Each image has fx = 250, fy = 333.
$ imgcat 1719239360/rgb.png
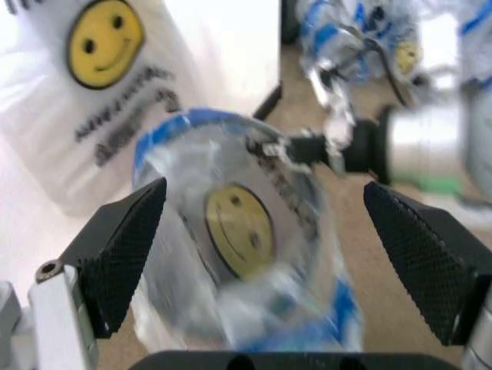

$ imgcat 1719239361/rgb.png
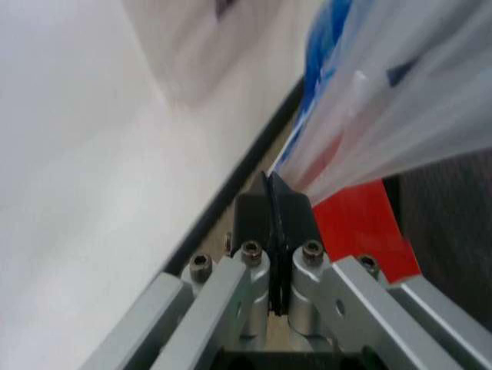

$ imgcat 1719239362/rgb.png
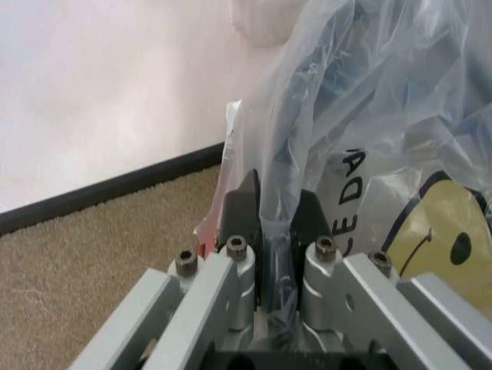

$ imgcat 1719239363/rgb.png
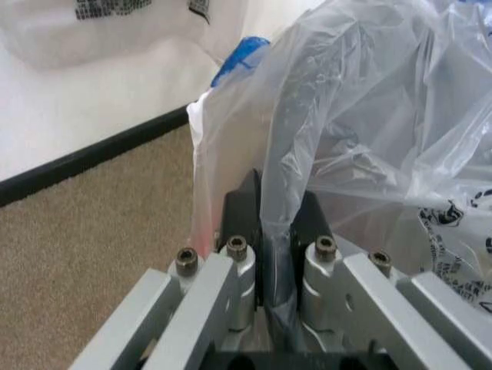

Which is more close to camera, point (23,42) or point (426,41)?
Point (426,41) is closest.
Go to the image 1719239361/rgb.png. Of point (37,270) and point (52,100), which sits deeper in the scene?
Point (37,270) is more distant.
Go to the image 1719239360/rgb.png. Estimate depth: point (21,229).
Estimated at 15.6 inches.
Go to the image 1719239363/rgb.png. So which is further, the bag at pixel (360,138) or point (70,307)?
That's point (70,307).
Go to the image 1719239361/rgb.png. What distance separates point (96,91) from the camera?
9.7 inches, roughly.
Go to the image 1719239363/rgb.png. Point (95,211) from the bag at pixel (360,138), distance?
Around 20.4 inches.
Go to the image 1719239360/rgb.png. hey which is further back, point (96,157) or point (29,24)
Point (96,157) lies farther out.
